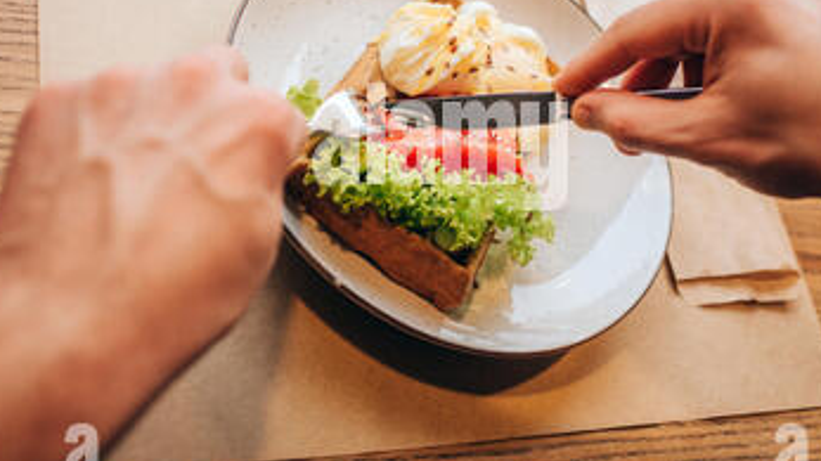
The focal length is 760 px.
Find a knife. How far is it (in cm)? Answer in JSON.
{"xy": [505, 107], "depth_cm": 36.8}
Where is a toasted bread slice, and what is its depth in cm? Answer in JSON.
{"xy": [393, 247], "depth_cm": 35.0}
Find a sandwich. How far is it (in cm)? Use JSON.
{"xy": [429, 164], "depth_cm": 36.5}
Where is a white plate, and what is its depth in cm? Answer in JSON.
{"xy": [599, 180], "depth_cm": 43.8}
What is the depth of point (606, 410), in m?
0.38
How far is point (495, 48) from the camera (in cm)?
42.7
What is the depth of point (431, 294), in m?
0.35
